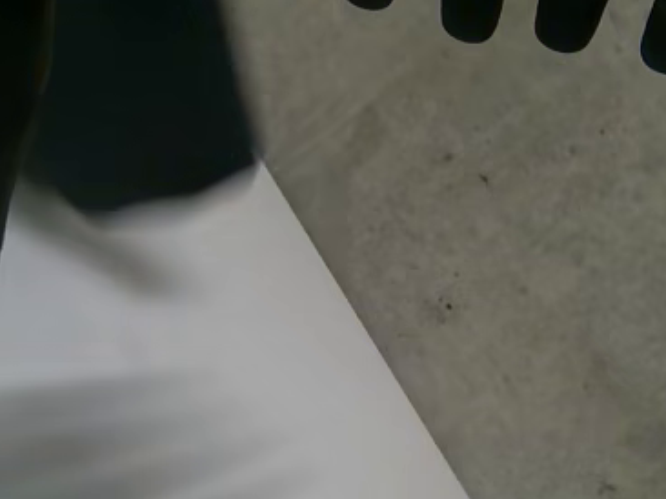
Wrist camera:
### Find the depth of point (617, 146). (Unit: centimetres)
Approximately 60.0 centimetres.

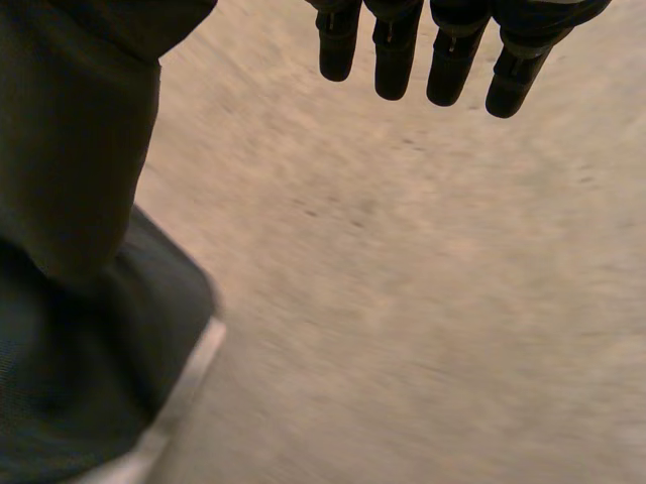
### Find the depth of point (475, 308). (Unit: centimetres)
Approximately 62.6 centimetres.

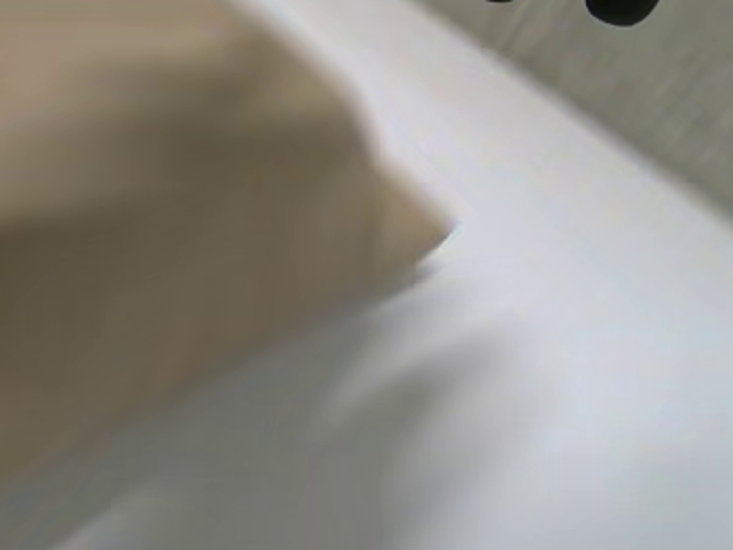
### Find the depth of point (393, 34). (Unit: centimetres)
Approximately 53.7 centimetres.

